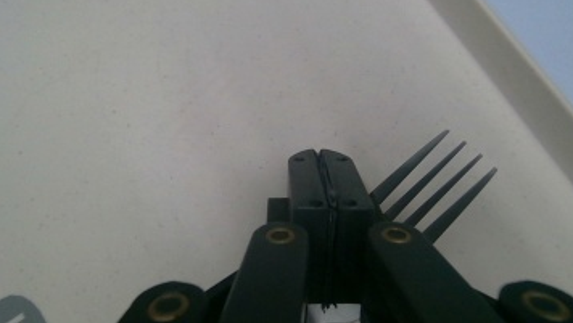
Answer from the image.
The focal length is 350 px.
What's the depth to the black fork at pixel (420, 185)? 0.117 meters.
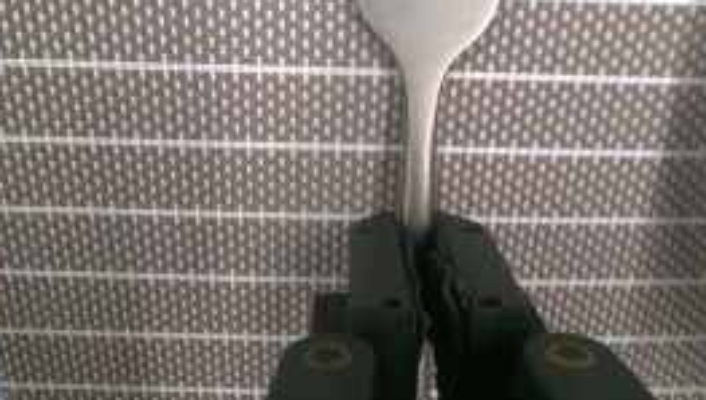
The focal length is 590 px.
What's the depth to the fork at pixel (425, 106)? 0.088 meters.
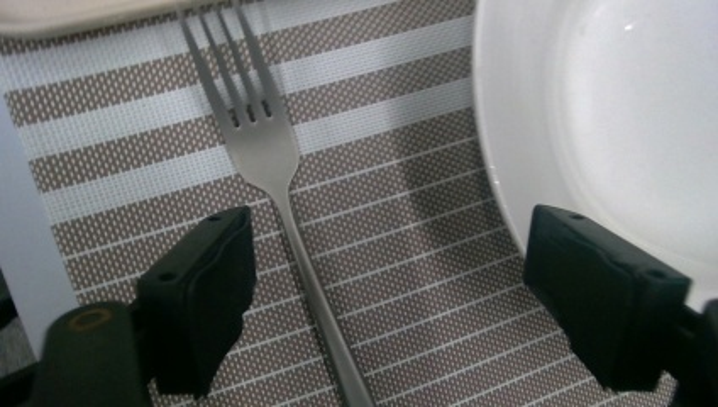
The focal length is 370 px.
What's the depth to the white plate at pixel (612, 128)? 0.149 meters.
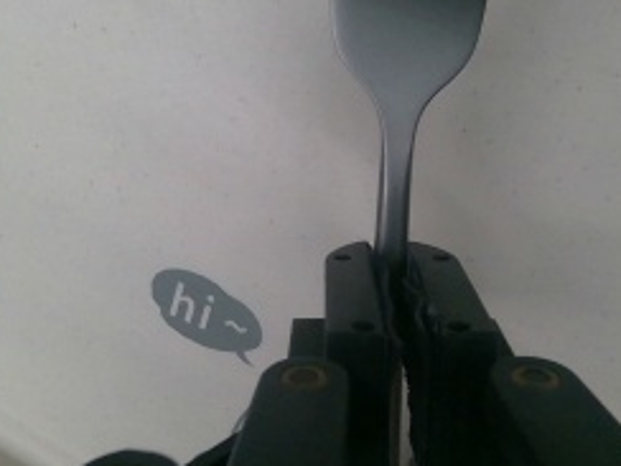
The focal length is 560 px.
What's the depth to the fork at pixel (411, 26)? 0.077 meters.
